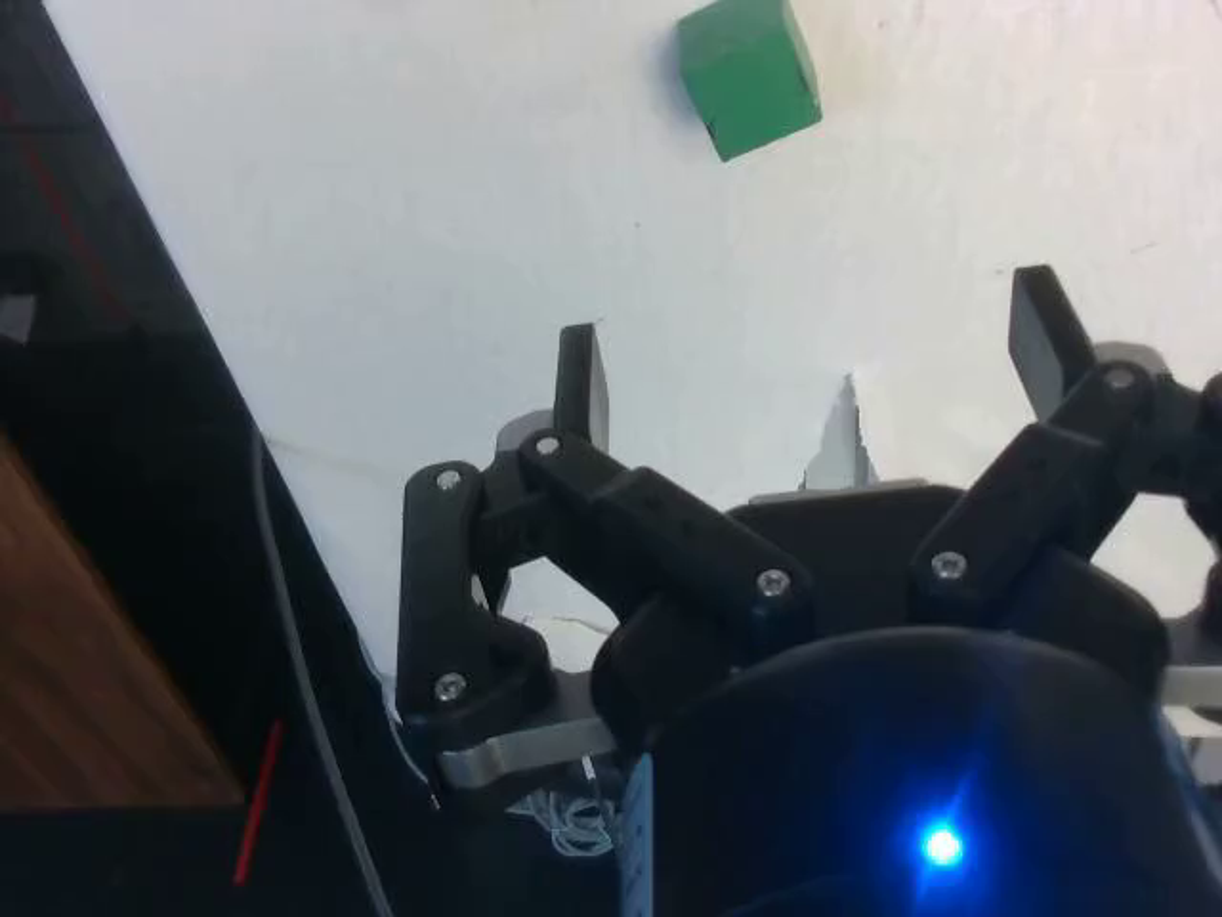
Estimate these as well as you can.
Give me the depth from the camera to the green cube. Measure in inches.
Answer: 19.8 inches.
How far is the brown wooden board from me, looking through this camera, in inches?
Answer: 40.4 inches.
